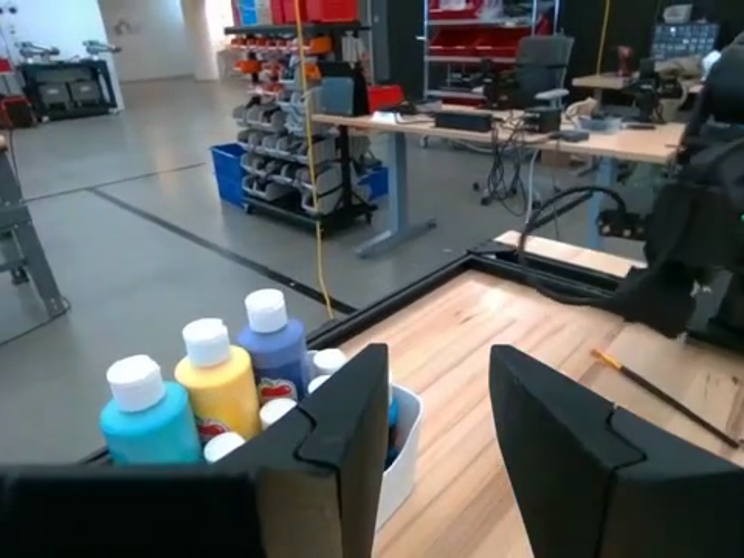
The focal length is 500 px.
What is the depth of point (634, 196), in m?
0.461
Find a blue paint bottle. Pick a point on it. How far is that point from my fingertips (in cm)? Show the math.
Where the fingertips would meet: at (442, 371), depth: about 11.0 cm
Blue paint bottle: at (273, 335), depth: about 36.3 cm
Ahead = object depth - fingertip depth = 36.3 - 11.0 = 25.3 cm
Right of the fingertips: about -9.9 cm
Down from the fingertips: about 1.9 cm
Total distance = sqrt(ahead^2 + right^2 + down^2) = sqrt(25.3^2 + (-9.9)^2 + 1.9^2) = 27.2 cm
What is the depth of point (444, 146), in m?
5.345
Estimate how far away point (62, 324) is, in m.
2.296
